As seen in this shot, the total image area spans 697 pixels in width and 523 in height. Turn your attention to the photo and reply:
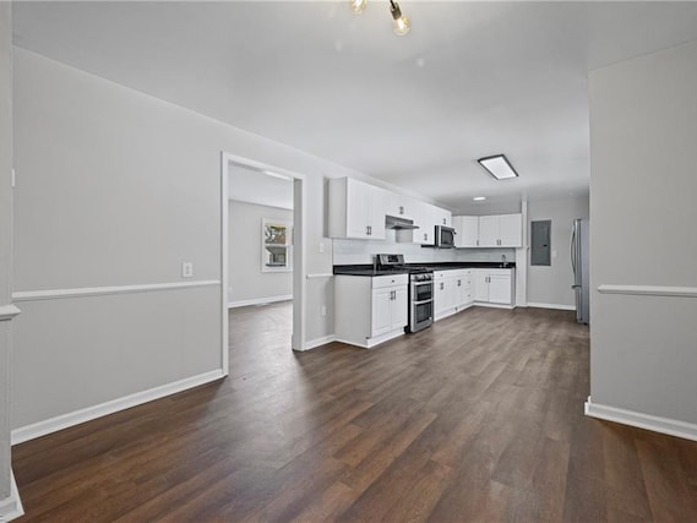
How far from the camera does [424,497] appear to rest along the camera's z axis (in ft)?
5.13

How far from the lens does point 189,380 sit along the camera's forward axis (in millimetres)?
2897

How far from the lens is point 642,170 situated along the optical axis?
2.14 metres

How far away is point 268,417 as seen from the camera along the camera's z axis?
2.37 meters

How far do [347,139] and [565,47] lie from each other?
2005 millimetres

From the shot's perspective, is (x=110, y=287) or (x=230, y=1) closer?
(x=230, y=1)

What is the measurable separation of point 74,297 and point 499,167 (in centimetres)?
466

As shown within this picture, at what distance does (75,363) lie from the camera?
2.29 m

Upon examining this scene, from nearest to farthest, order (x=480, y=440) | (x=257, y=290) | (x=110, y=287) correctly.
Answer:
(x=480, y=440), (x=110, y=287), (x=257, y=290)

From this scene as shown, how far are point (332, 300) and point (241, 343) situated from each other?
1.28 meters

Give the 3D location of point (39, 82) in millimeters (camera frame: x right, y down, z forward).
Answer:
(-1905, -1105, 2136)

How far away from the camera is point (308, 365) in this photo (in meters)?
3.46

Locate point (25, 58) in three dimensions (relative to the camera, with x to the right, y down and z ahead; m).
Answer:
(-1.93, -1.22, 2.07)

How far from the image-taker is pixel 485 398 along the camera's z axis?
265cm

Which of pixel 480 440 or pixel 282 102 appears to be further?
pixel 282 102

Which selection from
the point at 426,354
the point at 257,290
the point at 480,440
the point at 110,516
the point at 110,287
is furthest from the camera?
the point at 257,290

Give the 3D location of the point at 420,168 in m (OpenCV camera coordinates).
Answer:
(1.00, -1.29, 4.70)

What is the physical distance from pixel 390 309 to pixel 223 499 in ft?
10.1

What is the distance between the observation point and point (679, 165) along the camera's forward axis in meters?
2.03

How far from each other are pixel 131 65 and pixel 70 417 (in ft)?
7.61

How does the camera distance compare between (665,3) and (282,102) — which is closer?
(665,3)

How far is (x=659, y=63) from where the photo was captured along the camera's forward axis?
6.80 feet

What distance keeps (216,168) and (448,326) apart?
4.01 m
